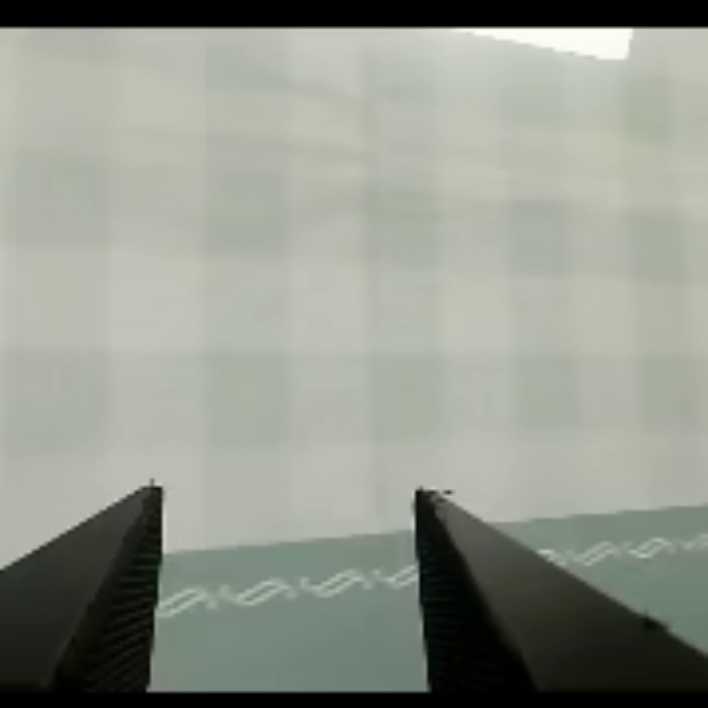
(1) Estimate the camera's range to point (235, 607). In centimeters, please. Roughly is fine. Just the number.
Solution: 36
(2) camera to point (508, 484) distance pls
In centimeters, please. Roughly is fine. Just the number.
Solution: 43
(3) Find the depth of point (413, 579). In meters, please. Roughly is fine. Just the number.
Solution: 0.40
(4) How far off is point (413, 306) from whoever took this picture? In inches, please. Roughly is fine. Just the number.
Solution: 17
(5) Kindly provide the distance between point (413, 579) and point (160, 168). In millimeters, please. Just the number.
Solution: 200
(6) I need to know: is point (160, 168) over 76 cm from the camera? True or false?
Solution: False.
